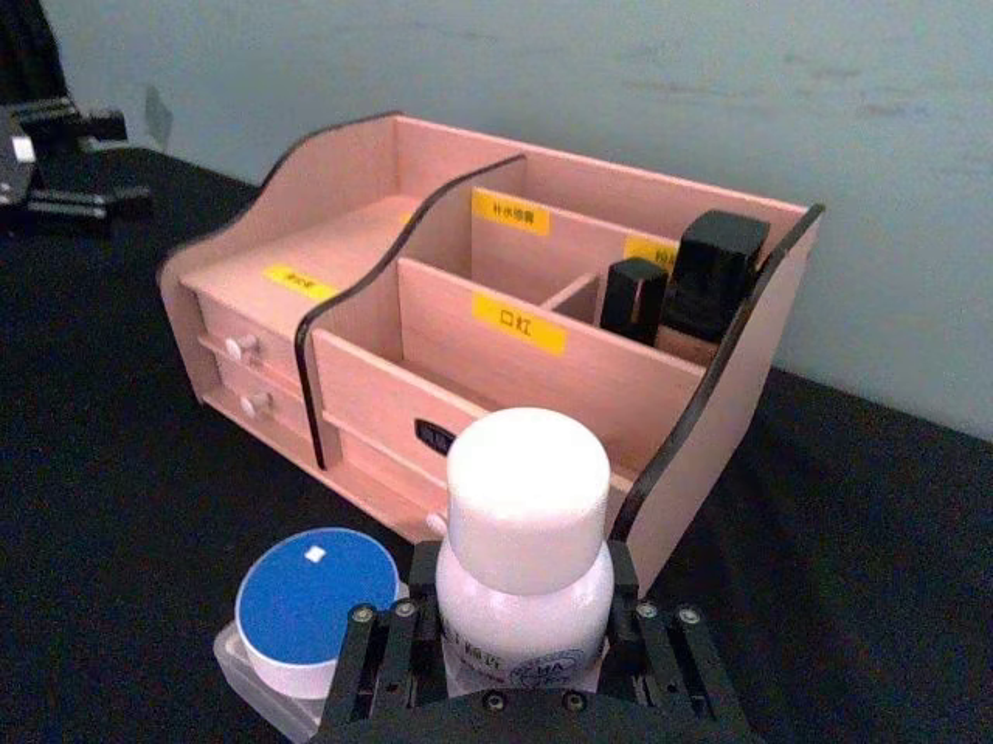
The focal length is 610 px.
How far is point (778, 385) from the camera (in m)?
0.399
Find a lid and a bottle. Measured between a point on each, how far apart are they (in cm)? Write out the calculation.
Lid: pixel (298, 592), depth ~ 20.4 cm
Bottle: pixel (525, 569), depth ~ 12.0 cm
Difference across the image ~ 8.0 cm
Depth difference = 20.4 - 12.0 = 8.4 cm
Total distance = sqrt(difference across the image**2 + depth difference**2) = sqrt(8.0**2 + 8.4**2) = 11.6 cm
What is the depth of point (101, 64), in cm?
77.2
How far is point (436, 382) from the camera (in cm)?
31.8
